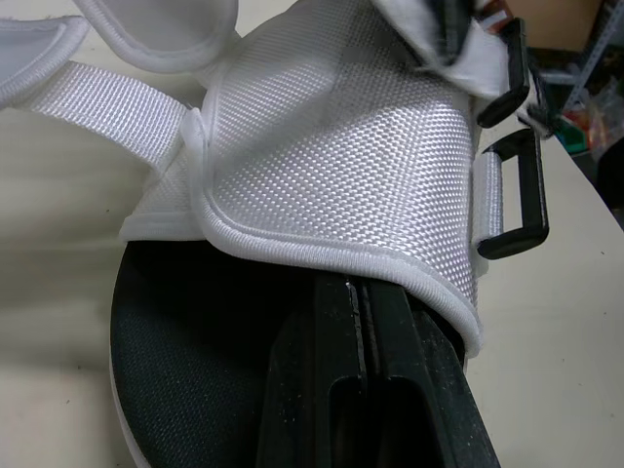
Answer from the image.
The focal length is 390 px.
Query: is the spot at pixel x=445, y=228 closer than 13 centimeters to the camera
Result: yes
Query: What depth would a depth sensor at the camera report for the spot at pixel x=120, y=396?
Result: 9.0 centimeters
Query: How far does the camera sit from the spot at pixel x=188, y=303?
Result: 10.8 centimeters
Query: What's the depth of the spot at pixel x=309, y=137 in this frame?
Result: 8.9 centimeters
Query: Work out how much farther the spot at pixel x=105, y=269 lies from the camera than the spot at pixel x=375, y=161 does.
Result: 3.8 centimeters
